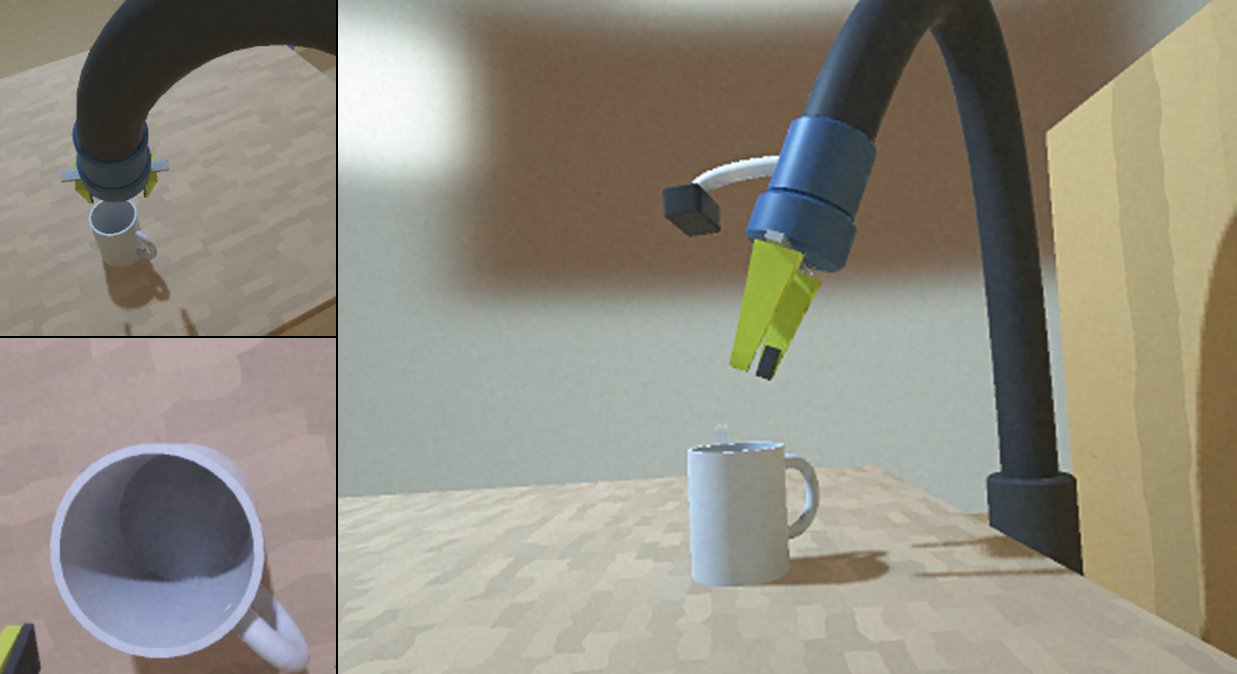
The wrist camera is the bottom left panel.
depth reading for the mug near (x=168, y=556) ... 25.5 cm.
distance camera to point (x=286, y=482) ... 24.7 cm.
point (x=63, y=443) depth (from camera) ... 26.1 cm.
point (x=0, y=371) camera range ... 26.1 cm.
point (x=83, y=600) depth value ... 18.2 cm.
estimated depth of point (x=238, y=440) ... 24.8 cm.
